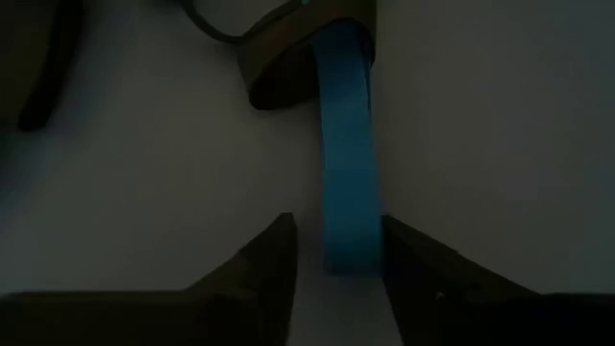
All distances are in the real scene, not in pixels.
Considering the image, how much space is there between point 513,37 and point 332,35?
0.072 m

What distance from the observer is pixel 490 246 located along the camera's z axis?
4.36 inches

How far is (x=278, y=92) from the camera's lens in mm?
113

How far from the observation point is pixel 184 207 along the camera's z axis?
113 millimetres

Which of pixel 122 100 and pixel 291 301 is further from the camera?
pixel 122 100

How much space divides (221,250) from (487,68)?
0.119m

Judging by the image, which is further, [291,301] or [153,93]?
[153,93]

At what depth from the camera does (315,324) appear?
0.109m

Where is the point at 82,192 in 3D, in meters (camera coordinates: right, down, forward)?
(-0.084, 0.006, 0.114)

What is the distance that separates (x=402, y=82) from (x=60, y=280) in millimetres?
145

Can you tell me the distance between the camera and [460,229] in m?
0.111

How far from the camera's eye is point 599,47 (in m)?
0.116

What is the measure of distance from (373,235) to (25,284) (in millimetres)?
125

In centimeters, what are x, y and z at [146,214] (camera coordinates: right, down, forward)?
(-5.9, 1.4, 11.3)

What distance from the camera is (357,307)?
11.0 cm

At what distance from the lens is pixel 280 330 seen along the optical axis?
3.10 inches

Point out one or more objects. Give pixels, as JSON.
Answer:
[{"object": "blue band", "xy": [347, 153]}]
